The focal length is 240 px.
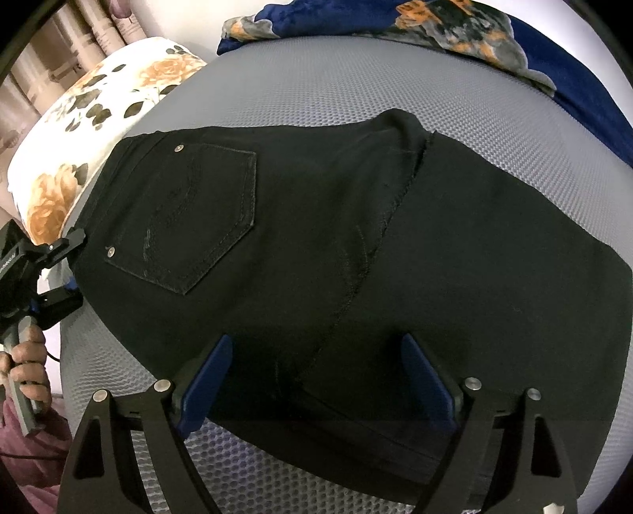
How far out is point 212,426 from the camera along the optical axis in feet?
0.384

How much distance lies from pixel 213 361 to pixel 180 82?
1.950 feet

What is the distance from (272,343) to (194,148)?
194mm

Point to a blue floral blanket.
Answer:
(454, 35)

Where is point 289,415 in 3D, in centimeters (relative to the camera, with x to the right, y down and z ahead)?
(-1.3, 7.4, 10.5)

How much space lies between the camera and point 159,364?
0.122 metres

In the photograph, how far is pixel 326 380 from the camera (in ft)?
0.359

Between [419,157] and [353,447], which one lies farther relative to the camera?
[419,157]

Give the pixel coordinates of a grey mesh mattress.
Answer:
(316, 91)

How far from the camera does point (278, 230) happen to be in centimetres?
14.7

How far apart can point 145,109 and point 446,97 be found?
0.527 meters

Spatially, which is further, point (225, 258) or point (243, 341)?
point (225, 258)

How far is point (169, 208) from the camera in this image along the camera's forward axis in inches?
6.74

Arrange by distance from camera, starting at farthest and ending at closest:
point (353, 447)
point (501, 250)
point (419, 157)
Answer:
point (419, 157), point (501, 250), point (353, 447)

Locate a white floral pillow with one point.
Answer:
(91, 131)

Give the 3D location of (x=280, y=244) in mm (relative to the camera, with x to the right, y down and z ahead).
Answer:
(-21, -14, 143)

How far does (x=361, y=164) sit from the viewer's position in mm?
155

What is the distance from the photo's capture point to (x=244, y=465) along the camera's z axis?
0.105 meters

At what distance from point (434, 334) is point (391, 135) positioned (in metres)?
0.146

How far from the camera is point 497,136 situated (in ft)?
0.522
